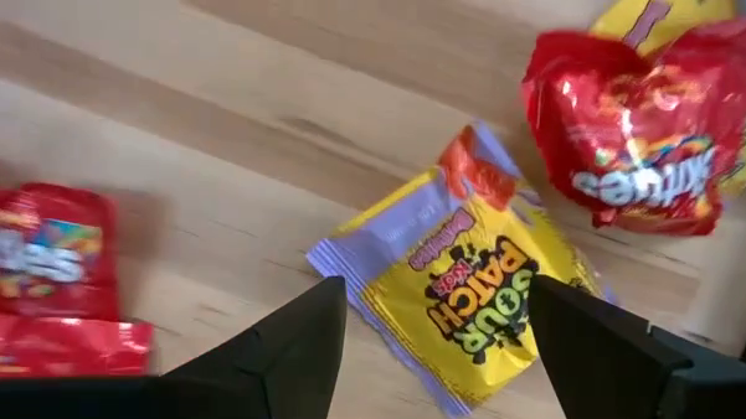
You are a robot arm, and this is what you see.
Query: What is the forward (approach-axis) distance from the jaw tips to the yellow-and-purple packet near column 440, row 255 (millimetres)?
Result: Approximately 26 mm.
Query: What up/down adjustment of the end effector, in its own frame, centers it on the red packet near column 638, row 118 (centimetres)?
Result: Shift 4.3 cm up.
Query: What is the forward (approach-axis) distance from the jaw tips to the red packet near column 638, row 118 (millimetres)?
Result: Approximately 29 mm.
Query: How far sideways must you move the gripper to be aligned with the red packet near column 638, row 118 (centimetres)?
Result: Should be 6.0 cm right.
